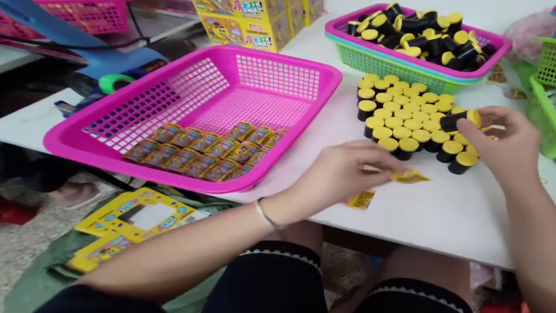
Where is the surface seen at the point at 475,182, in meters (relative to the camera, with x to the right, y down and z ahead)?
(0.303, 0.054, 0.342)

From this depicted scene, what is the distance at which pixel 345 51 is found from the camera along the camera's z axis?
545mm

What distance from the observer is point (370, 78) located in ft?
1.631

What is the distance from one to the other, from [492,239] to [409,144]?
20.9cm

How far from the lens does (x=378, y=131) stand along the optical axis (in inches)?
15.46

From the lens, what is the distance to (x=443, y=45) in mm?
431

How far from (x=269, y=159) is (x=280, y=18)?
0.504 metres

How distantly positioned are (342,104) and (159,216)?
28.65 inches

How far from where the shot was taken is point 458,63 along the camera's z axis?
421 mm

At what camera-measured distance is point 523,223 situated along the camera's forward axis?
0.226 m

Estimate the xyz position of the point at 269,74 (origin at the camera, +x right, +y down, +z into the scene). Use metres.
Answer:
(-0.010, -0.204, 0.532)

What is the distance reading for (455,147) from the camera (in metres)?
0.346

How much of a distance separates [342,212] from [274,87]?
1.161ft

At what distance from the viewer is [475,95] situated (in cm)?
51.1

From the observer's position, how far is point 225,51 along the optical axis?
0.519m

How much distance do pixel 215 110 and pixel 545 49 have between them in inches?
22.91

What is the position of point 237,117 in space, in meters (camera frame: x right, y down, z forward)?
(-0.065, -0.090, 0.517)
